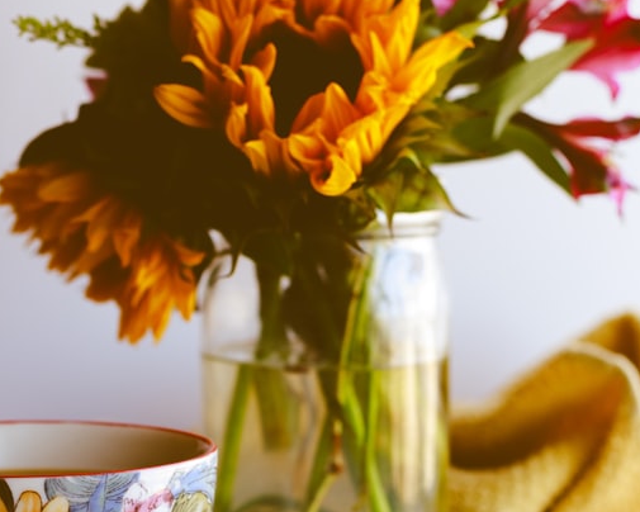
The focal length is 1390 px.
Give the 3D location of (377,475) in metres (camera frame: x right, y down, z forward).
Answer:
(0.03, 0.10, 0.61)

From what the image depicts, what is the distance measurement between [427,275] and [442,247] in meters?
0.30

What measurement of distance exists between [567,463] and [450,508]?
68 mm

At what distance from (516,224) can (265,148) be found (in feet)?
1.44

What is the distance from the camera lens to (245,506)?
61cm

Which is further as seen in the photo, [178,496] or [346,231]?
[346,231]

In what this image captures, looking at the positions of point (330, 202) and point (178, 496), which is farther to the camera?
point (330, 202)

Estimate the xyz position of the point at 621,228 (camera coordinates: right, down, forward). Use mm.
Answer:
(201, -18, 929)

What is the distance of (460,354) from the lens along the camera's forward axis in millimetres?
930

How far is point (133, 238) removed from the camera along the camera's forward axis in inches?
21.0

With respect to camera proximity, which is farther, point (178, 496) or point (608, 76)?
point (608, 76)

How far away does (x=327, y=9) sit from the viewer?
0.52 metres

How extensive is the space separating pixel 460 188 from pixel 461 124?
323 millimetres

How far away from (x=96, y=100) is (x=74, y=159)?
35 millimetres

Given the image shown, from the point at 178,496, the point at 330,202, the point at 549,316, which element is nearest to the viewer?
the point at 178,496

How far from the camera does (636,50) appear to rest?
1.92 feet

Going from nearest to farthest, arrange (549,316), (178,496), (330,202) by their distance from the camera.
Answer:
1. (178,496)
2. (330,202)
3. (549,316)

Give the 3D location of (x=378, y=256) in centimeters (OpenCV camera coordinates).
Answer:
(3, 0, 60)

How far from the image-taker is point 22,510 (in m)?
0.43

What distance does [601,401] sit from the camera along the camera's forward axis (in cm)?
76

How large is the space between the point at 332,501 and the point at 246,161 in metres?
0.17

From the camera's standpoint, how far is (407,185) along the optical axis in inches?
22.8

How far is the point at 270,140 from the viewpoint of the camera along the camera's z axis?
1.66 feet
